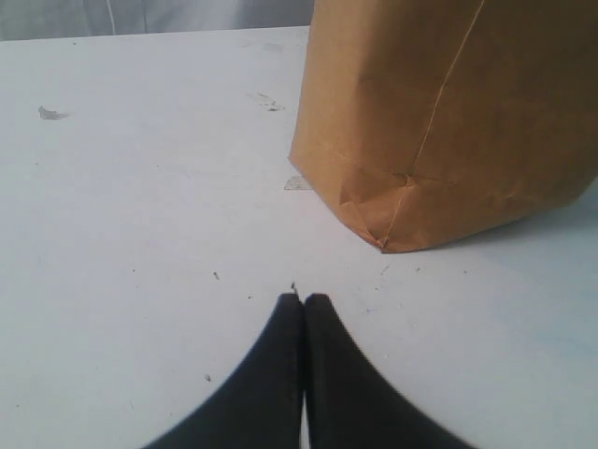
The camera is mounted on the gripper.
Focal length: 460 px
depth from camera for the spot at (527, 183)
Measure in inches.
Its depth is about 13.5 in.

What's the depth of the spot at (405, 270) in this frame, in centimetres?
33.7 cm from the camera.

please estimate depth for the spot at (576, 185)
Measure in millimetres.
Depth: 364 mm.

